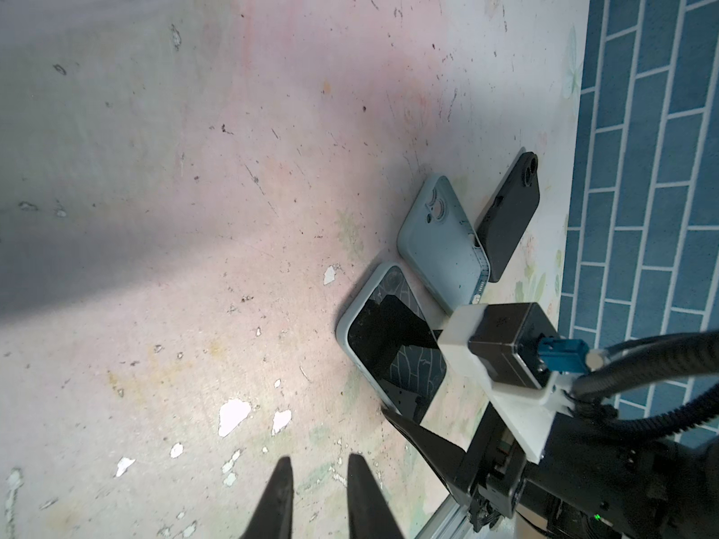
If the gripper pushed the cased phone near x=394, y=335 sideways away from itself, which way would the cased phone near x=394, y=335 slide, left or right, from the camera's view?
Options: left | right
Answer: right
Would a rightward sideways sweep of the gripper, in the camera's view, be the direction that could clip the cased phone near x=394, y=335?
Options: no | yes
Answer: yes
